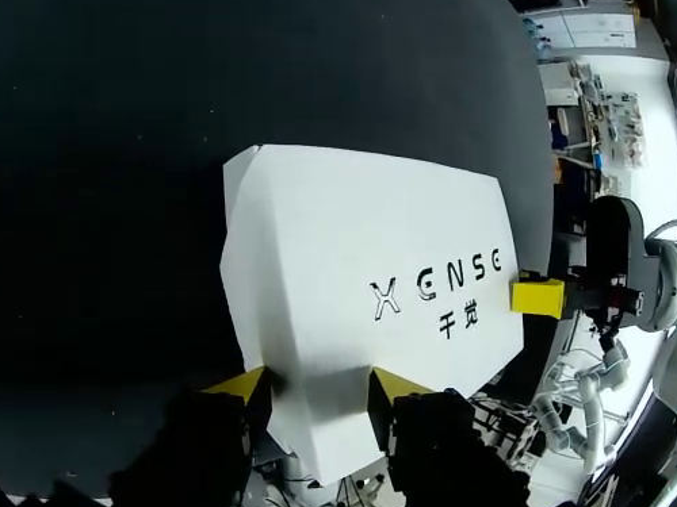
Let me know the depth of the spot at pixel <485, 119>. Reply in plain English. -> Measured from the camera, the spot at pixel <485, 119> is 26.3 cm away.
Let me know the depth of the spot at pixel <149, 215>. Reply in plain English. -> Measured from the camera, the spot at pixel <149, 215> is 10.4 cm away.
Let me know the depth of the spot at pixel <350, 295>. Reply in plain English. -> Measured from the camera, the spot at pixel <350, 295> is 10.5 cm away.
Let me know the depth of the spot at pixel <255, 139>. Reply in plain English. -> Measured from the camera, the spot at pixel <255, 139> is 12.8 cm away.
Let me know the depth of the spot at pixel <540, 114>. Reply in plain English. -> Measured from the camera, the spot at pixel <540, 114> is 42.5 cm away.
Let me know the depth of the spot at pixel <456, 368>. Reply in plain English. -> Measured from the camera, the spot at pixel <456, 368> is 15.0 cm away.
